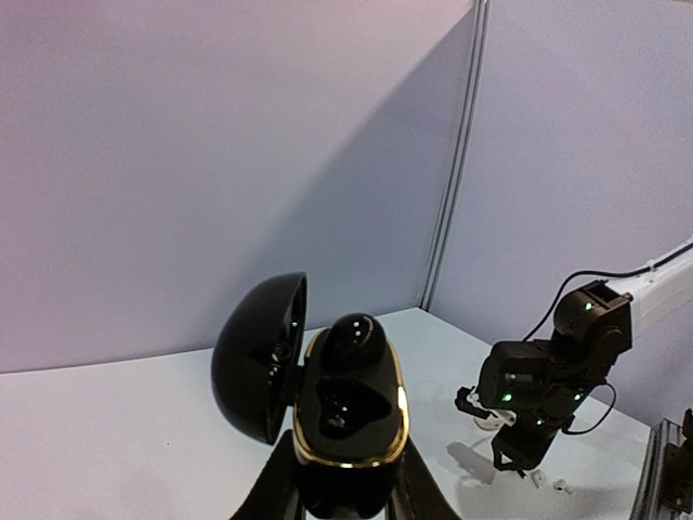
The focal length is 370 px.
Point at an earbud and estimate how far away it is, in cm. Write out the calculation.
Location: (354, 341)
Endpoints: (325, 341), (386, 341)
Apparent size = 386 − 325 = 61 px
True size ≈ 1.4 cm
Depth = focal length × true size / apparent size = 370 × 1.4 / 61 = 8.5 cm
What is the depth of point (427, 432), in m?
0.511
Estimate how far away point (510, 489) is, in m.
0.400
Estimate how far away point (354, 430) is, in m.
0.060
